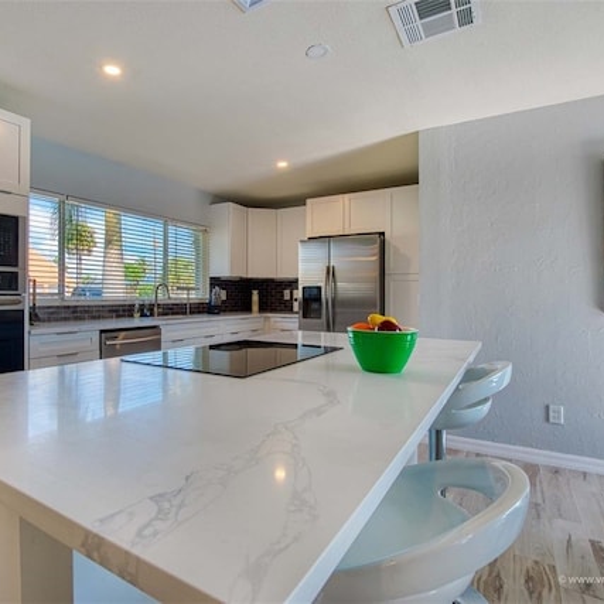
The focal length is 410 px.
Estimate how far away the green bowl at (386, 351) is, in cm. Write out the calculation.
Endpoints: (348, 339), (417, 341)
True span ≈ 20.7 cm
Span in the image = √((417 - 348)² + (341 - 339)²) = 69 px
Distance from the camera = focal length × true span / span in the image = 410 × 20.7 / 69 = 123.0 cm
